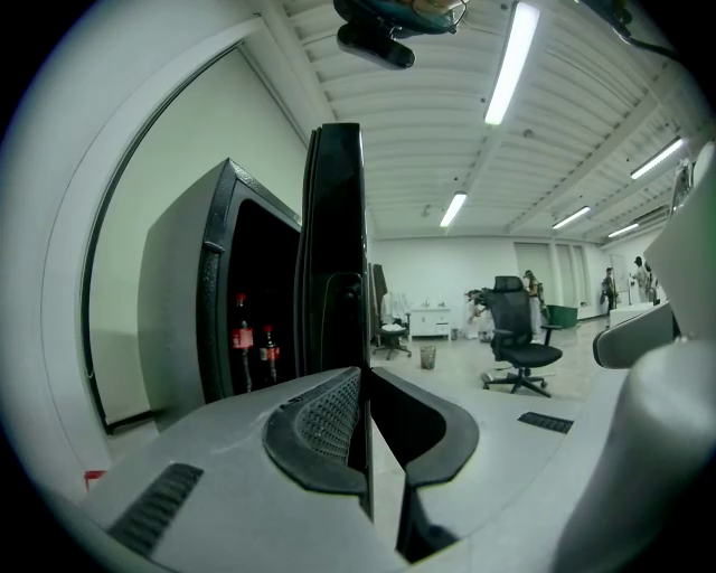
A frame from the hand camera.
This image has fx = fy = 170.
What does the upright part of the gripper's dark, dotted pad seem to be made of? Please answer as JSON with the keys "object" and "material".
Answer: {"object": "gripper pad", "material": "rubber or plastic"}
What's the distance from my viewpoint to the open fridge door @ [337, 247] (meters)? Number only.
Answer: 0.12
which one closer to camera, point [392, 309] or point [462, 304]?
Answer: point [392, 309]
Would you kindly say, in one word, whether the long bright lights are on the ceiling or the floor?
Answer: Ceiling
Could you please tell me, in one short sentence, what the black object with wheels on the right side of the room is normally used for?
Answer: It is an office chair, normally used for sitting on, for example at a desk.
